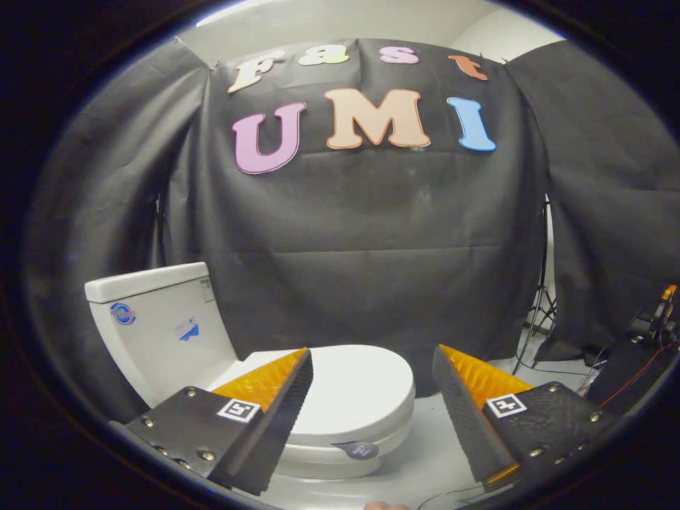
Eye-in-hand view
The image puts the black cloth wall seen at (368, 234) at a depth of seventy-four centimetres.
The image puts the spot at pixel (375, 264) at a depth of seventy-four centimetres.
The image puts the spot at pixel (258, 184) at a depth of eighty centimetres.
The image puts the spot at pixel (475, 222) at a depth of sixty-eight centimetres.
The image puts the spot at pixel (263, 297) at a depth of eighty-one centimetres.
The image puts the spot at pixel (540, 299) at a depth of seventy-one centimetres.
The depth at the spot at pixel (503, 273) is sixty-eight centimetres.
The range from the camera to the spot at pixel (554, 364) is fifty-six centimetres.
